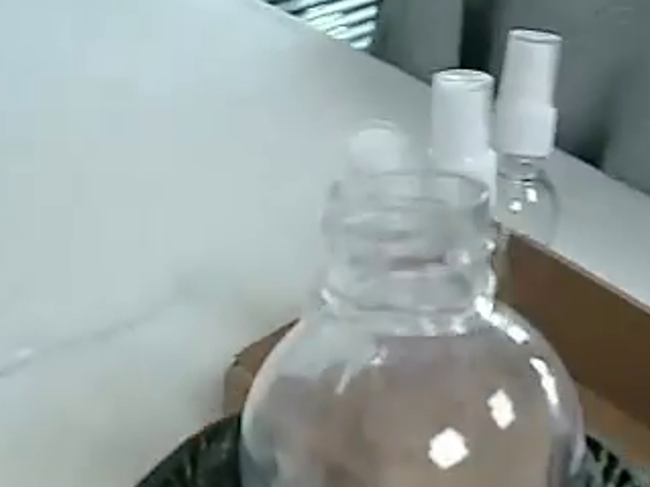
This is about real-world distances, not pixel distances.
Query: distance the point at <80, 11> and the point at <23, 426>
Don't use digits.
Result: Thirty-four centimetres.
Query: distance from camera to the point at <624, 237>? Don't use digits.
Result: Fifty-three centimetres.
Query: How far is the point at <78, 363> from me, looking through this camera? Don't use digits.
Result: Thirty-eight centimetres.
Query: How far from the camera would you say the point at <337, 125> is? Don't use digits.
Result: Fifty-seven centimetres.
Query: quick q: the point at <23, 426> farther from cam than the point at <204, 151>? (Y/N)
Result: N.
